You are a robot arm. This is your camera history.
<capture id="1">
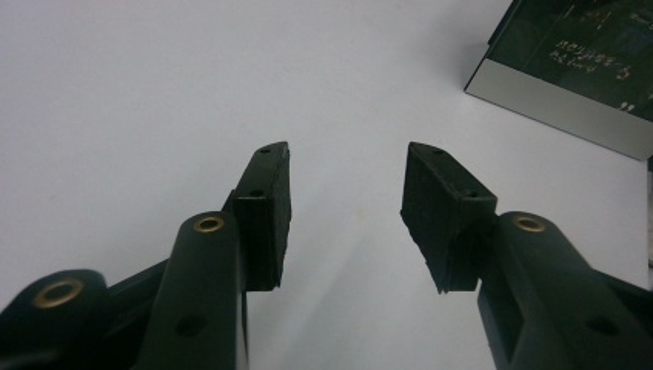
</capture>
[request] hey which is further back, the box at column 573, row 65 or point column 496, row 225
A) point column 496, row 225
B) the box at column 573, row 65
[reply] B
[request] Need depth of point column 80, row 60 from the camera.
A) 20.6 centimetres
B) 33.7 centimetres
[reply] A
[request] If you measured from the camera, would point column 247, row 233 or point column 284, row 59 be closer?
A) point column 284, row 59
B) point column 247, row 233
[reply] B
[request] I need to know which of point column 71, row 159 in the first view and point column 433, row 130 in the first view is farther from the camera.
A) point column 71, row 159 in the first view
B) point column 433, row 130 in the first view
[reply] B
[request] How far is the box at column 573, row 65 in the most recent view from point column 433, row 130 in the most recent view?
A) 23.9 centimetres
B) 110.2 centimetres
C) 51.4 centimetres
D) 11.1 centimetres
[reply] D
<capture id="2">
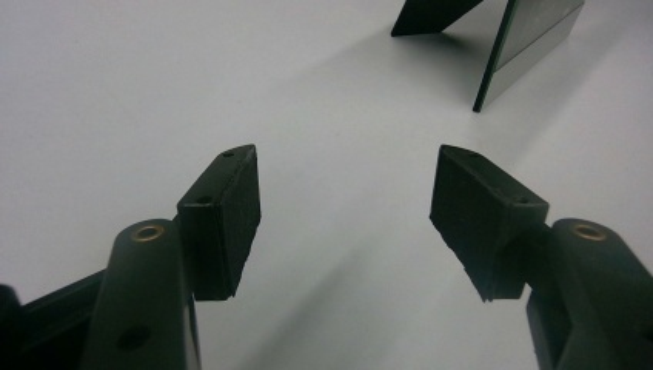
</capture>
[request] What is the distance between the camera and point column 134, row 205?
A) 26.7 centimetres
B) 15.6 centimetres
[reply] B
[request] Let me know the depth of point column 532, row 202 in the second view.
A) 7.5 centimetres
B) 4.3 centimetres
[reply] A
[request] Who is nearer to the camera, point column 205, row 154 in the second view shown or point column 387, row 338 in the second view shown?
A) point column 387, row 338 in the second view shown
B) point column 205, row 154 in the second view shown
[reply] A
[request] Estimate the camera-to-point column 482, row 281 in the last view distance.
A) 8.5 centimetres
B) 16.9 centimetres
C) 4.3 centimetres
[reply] A
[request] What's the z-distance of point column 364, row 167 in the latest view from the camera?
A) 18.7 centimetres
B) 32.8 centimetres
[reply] A
